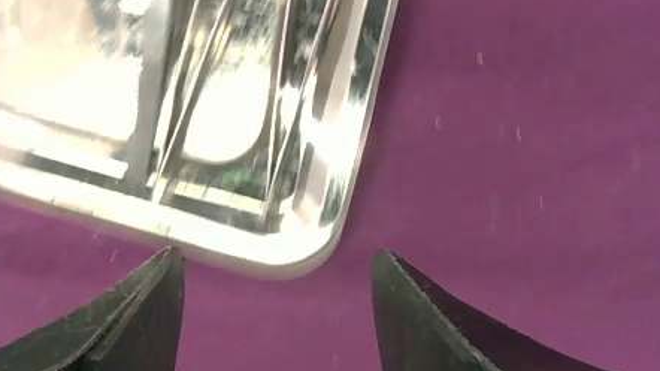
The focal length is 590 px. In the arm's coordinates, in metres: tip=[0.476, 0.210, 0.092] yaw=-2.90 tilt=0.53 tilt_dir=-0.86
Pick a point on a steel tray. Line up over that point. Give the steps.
Steel tray: pixel (17, 33)
Where the gripper would land: (334, 160)
Offset right in the image: about -0.130 m
Offset up in the image: about 0.042 m
Image right, in the arm's axes = (cos(yaw), sin(yaw)) = (cos(-2.90), sin(-2.90)) = (-0.971, -0.239)
Image up, in the arm's axes = (-sin(yaw), cos(yaw)) = (0.239, -0.971)
Move = offset right * image right + offset up * image up = -0.130 * (-0.971, -0.239) + 0.042 * (0.239, -0.971) = (0.136, -0.010) m
New position = tip + move = (0.476, 0.210) + (0.136, -0.010) = (0.612, 0.200) m
Distance to move = sqrt(0.136^2 + (-0.010)^2) = 0.136 m
Lined up before the move (within 0.02 m)? 0.136 >= 0.02, so no
